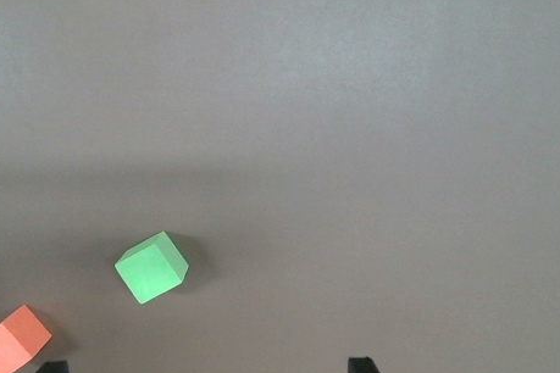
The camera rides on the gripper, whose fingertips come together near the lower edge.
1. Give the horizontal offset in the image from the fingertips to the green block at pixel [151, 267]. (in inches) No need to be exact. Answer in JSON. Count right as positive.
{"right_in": -4}
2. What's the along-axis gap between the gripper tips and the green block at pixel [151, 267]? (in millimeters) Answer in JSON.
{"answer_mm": 398}
